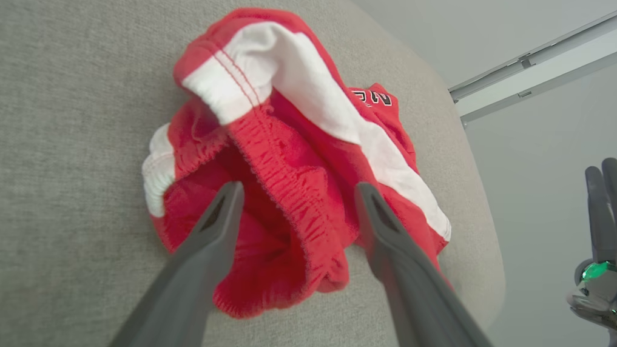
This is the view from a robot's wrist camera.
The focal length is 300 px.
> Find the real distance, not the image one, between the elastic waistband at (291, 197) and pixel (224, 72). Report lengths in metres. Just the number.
0.05
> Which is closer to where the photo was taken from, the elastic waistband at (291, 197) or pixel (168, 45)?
elastic waistband at (291, 197)
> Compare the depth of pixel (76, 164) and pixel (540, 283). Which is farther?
pixel (540, 283)
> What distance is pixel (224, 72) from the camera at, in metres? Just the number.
0.11
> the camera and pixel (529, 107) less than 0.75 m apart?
no
